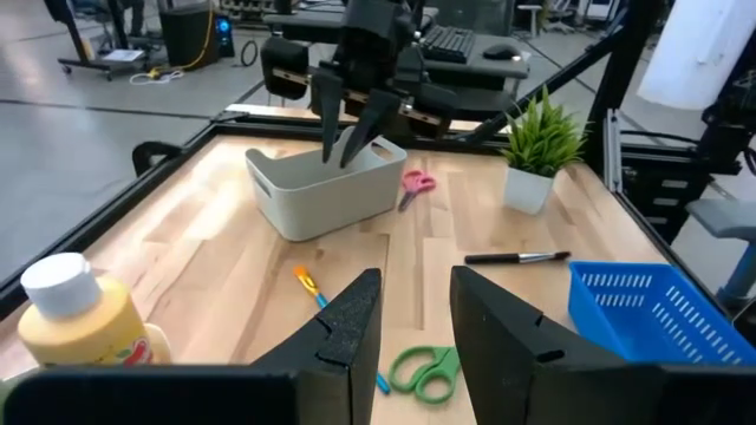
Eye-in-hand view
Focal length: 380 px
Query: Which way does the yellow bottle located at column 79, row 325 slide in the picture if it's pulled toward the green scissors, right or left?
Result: right
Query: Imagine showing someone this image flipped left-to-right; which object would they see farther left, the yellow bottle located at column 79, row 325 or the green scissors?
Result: the green scissors
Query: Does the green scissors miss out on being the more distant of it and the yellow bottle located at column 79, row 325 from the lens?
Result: no
